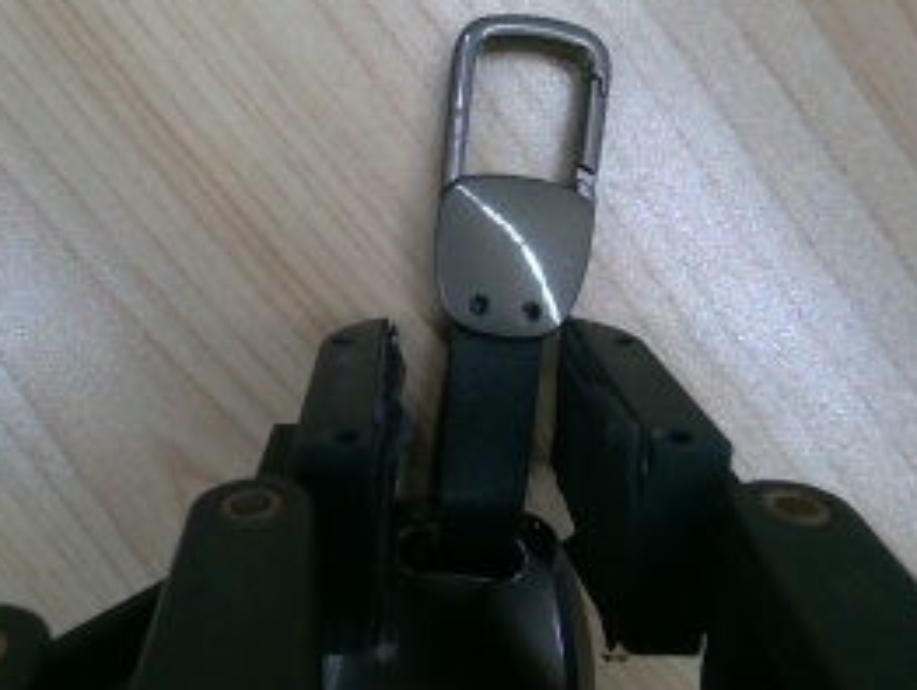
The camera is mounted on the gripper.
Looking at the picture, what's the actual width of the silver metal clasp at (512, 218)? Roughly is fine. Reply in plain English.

To grasp the silver metal clasp at (512, 218), the gripper must open about 2 centimeters.

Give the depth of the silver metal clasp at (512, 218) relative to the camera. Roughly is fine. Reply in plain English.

Measured from the camera, the silver metal clasp at (512, 218) is 8 centimeters away.

